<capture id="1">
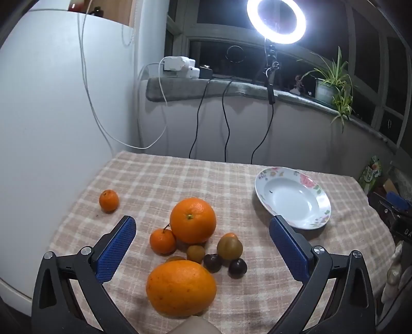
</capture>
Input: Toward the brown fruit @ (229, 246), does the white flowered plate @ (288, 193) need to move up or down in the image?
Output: down
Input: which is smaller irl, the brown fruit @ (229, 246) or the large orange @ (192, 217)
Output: brown fruit
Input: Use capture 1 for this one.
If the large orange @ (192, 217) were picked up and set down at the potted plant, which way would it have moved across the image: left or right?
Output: right
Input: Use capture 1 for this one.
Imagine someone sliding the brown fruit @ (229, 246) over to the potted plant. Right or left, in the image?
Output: right
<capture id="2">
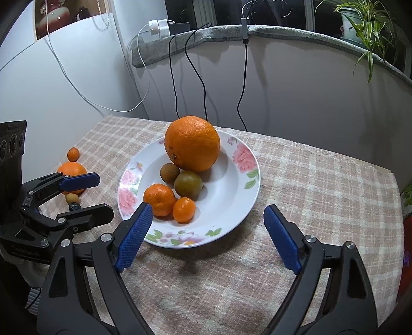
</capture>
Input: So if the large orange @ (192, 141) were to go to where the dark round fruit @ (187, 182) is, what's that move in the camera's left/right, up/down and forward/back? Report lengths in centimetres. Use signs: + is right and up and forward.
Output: -0.5, -4.7, +0.5
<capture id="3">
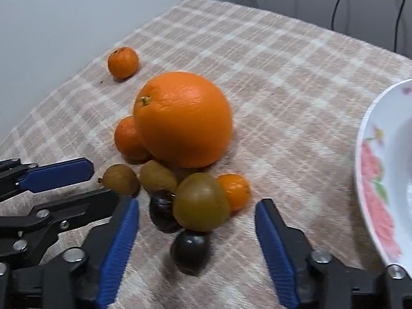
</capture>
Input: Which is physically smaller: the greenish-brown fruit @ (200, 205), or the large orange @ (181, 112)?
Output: greenish-brown fruit
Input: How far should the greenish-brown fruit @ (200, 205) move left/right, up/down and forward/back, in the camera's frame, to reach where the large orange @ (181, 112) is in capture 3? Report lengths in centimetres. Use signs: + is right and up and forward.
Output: -1.1, +5.1, +1.7
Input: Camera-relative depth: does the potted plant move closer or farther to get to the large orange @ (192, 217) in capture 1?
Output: closer
